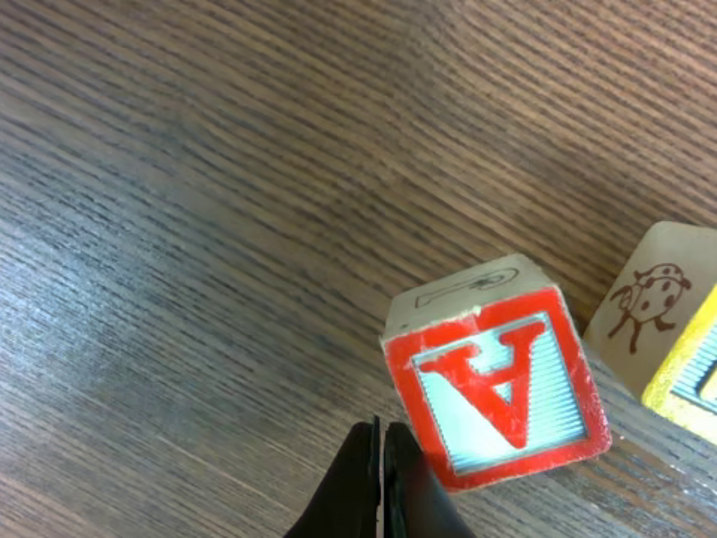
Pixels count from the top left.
further back: the surface at x=194, y=348 or the cube near x=496, y=392 ... The surface at x=194, y=348.
the surface at x=211, y=133 z-depth ... 105 mm.
the surface at x=601, y=344 depth value ... 91 mm.
